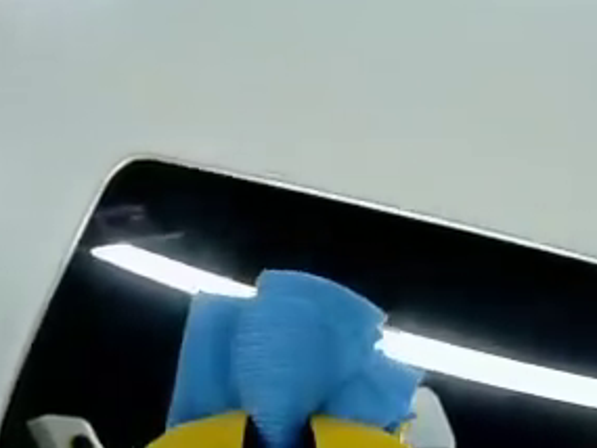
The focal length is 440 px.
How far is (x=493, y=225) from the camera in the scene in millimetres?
146

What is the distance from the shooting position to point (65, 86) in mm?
229

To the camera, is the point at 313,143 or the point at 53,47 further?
the point at 53,47

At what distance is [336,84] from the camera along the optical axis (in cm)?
18.6

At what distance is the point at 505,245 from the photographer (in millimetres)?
138

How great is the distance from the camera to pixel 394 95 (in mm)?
178

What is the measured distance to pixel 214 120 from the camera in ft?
0.63

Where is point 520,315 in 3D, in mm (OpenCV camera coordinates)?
(72, 29, 128)

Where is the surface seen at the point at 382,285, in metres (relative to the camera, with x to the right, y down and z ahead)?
(0.027, 0.020, 0.141)

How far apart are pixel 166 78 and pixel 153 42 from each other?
1.41 inches

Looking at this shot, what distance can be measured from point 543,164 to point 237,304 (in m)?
0.12

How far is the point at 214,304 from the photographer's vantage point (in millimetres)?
134

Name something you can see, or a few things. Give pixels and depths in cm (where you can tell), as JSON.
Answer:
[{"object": "dark rectangular mirror", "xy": [118, 359]}, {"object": "blue cleaning cloth", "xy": [288, 356], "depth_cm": 11.2}]

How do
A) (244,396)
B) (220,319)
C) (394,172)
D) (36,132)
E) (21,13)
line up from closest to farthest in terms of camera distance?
(244,396), (220,319), (394,172), (36,132), (21,13)

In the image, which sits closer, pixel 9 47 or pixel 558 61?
pixel 558 61

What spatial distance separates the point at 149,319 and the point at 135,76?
13.6 cm

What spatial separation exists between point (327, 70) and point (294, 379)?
0.14 metres

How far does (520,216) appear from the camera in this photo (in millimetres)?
146
